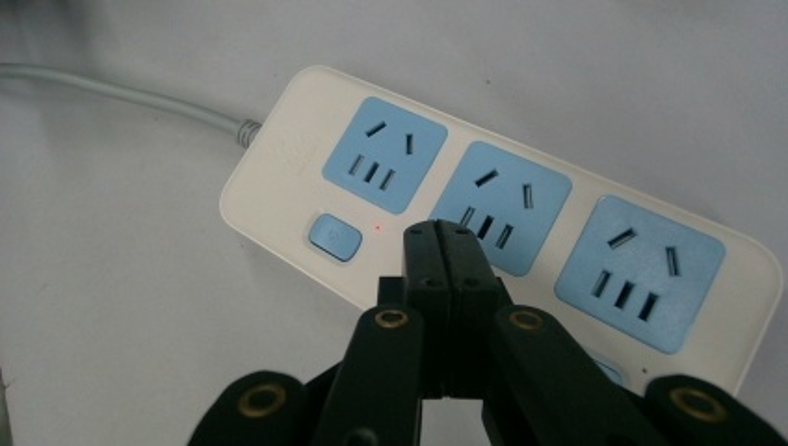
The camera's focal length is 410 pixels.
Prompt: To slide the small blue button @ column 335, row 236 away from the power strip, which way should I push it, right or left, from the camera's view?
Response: left

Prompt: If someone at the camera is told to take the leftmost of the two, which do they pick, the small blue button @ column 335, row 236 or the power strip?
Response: the small blue button

